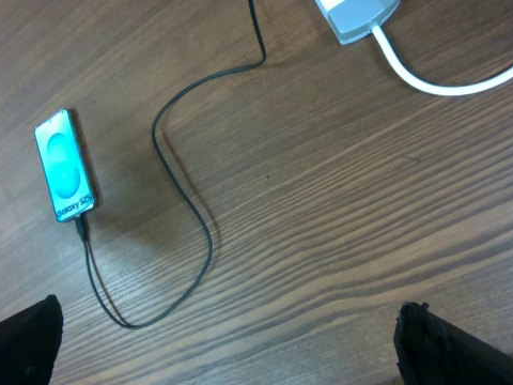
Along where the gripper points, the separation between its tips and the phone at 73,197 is 338 millimeters.
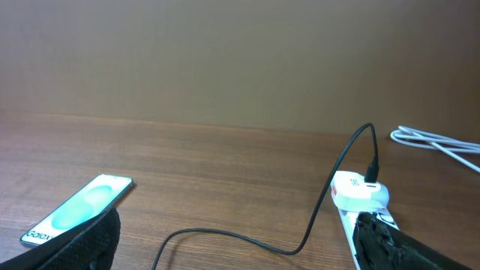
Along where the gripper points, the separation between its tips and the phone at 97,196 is 225 millimeters.
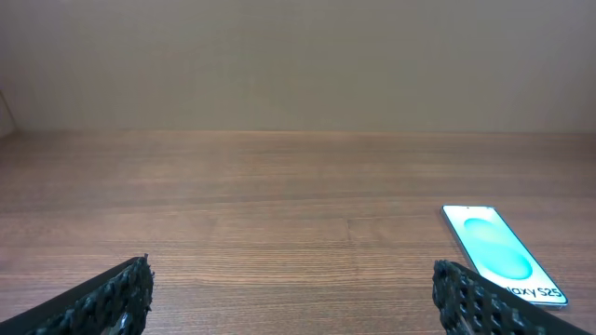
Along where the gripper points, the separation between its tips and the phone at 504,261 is 172 millimeters.
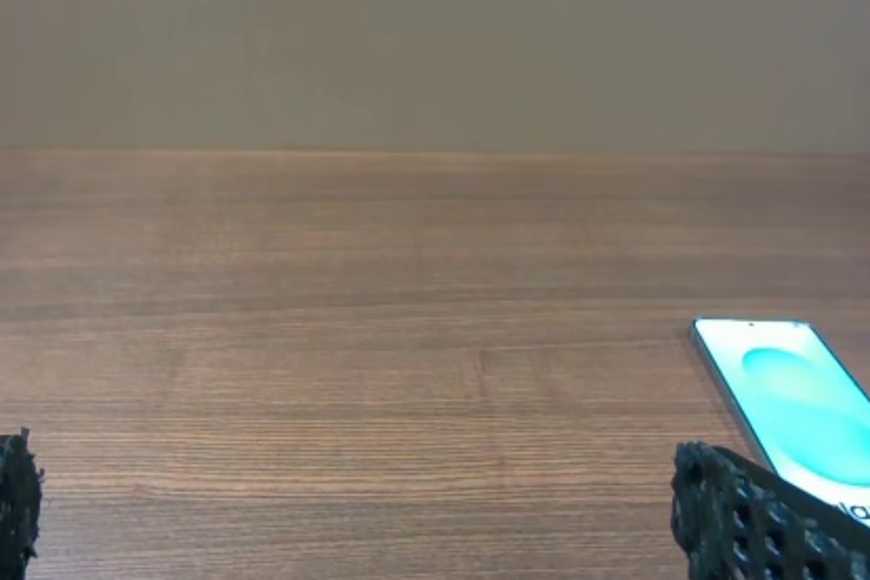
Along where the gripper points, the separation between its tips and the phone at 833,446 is 173 millimeters.
